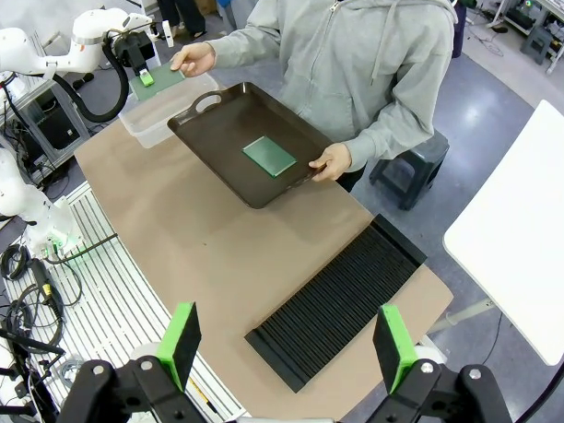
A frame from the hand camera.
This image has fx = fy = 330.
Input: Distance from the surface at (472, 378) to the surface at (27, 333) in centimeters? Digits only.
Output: 125.0
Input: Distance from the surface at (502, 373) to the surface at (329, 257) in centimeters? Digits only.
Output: 149.5
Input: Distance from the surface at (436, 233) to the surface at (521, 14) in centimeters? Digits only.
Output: 391.3
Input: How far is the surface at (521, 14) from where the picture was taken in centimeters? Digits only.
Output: 308.2
